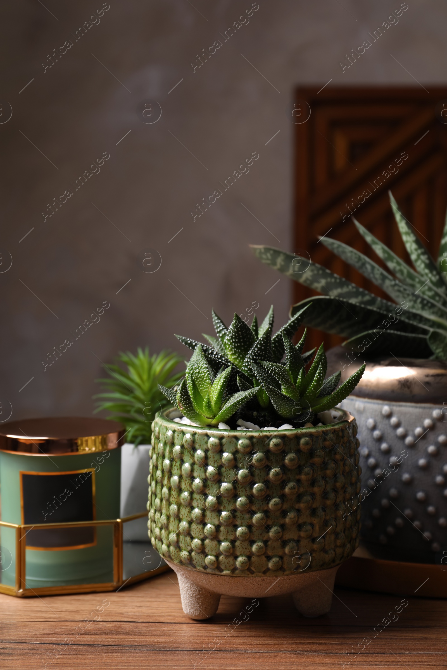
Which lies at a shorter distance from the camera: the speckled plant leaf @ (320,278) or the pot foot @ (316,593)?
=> The pot foot
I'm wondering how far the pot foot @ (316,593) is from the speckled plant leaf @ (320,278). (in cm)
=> 21.3 centimetres
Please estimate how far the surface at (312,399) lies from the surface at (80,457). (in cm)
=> 15.5 centimetres
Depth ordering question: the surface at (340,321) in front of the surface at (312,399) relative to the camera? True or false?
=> False
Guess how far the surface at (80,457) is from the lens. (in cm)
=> 58.7 centimetres
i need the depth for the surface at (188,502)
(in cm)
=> 52.5 centimetres
